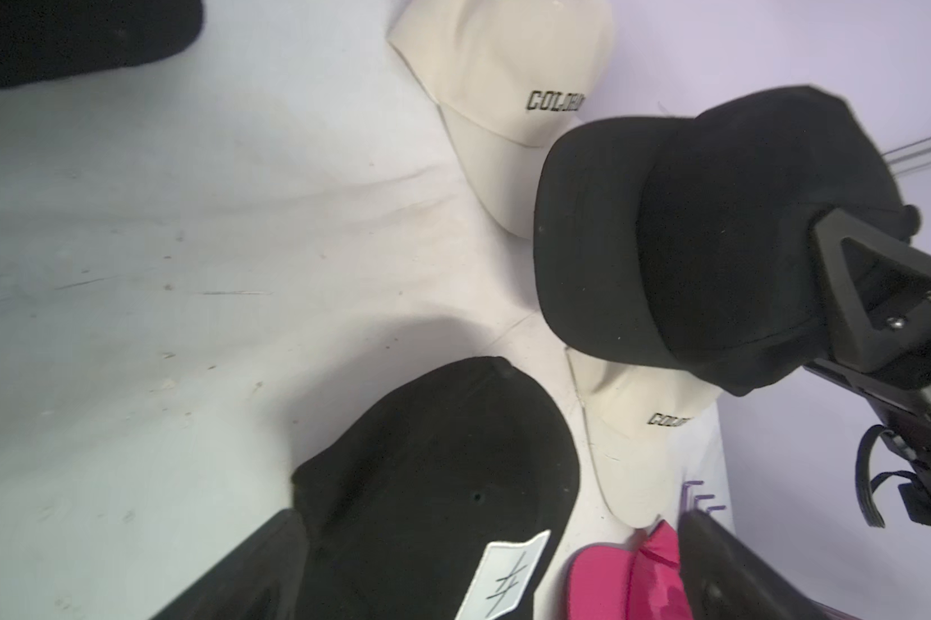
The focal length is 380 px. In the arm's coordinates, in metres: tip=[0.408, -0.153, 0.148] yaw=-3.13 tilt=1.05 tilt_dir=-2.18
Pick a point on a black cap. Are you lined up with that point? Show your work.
Black cap: at (681, 206)
Spot straight below the gripper: (344, 500)
Offset right in the picture ≈ 0.155 m
Offset up in the picture ≈ 0.154 m
Picture right, in the arm's axes = (cos(yaw), sin(yaw)) = (cos(-3.13), sin(-3.13)) = (-1.000, -0.012)
Picture up, in the arm's axes = (-sin(yaw), cos(yaw)) = (0.012, -1.000)
Move = offset right × picture right + offset up × picture up = 0.155 × (-1.000, -0.012) + 0.154 × (0.012, -1.000) = (-0.153, -0.156) m
New position = tip + move = (0.408, -0.153) + (-0.153, -0.156) = (0.255, -0.309) m
Distance to move = √((-0.153)² + (-0.156)²) = 0.219 m
Lined up (within 0.02 m)? 0.219 ≥ 0.02, so no
